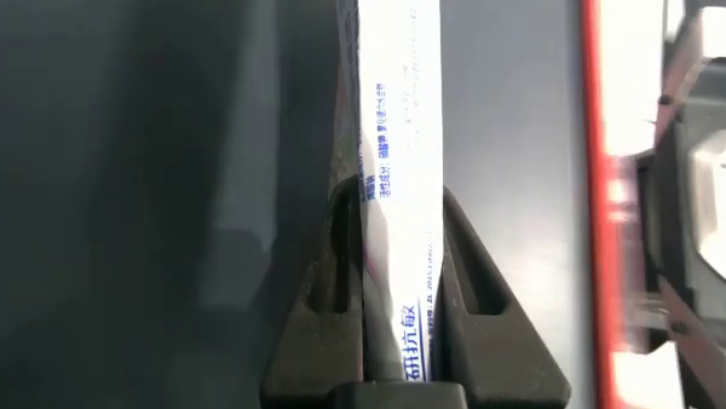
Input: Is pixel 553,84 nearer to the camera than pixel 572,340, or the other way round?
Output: pixel 572,340
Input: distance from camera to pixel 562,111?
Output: ~6.9 inches
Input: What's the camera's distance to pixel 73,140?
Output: ~6.5 inches
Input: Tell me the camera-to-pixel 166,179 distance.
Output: ~6.4 inches
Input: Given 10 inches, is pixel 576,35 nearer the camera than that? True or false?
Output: true
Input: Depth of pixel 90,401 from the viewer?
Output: ~5.6 inches
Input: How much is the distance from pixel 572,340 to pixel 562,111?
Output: ~3.8 inches
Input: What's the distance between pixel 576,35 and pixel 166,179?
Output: ~7.7 inches
